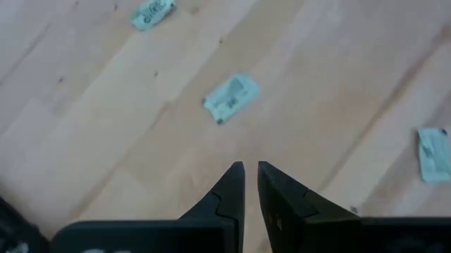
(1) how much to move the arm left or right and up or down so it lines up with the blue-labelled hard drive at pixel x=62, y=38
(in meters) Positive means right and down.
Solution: not in frame
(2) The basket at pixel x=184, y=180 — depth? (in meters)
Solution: no basket visible
